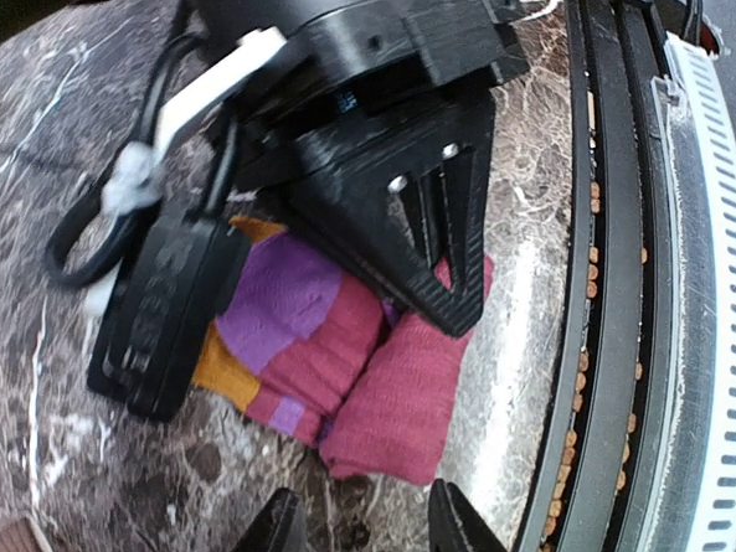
The picture puts the spot at pixel (31, 56) at a depth of 9.6in.
The spot at pixel (209, 288) appears at a camera distance of 3.5in.
Looking at the spot at pixel (39, 433) and the spot at pixel (376, 272), the camera sits closer to the spot at pixel (376, 272).
Between the spot at pixel (493, 525) and the spot at pixel (600, 8), the one lying at greater depth is the spot at pixel (600, 8).
From where the picture was taken, the spot at pixel (427, 300) is about 5.1in away.
